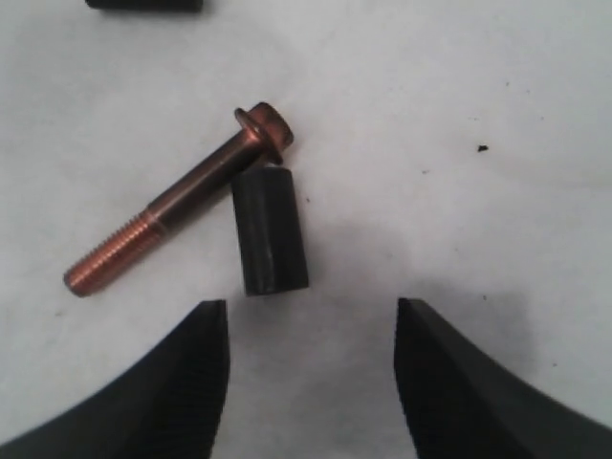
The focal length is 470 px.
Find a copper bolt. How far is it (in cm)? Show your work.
Position in the image: (264, 136)
Edge pixels: (95, 292), (280, 116)
Size in the image = √((280 − 95)² + (292 − 116)²) = 255 px
Physical size ≈ 7.5 cm
Depth = focal length × physical size / size in the image = 470 × 7.5 / 255 = 13.8 cm
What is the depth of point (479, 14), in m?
0.168
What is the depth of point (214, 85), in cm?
15.7
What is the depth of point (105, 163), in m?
0.150
